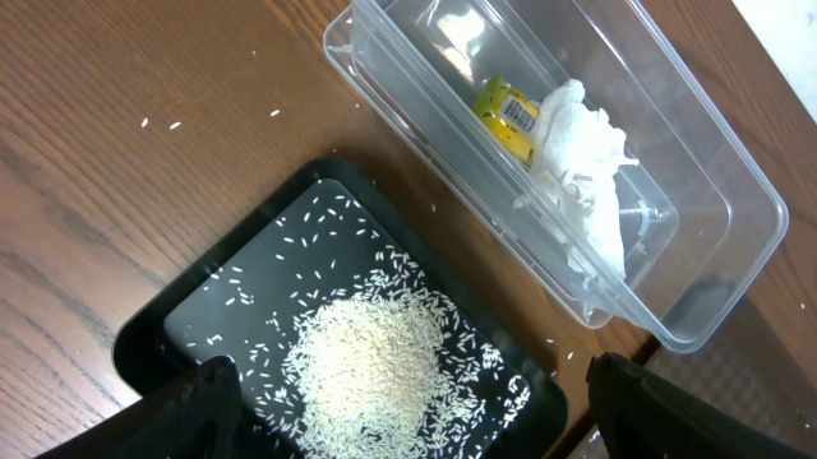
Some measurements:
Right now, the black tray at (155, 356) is 24.9 cm from the gripper tips.
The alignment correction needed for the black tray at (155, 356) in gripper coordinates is 16.9 cm left and 12.2 cm down.
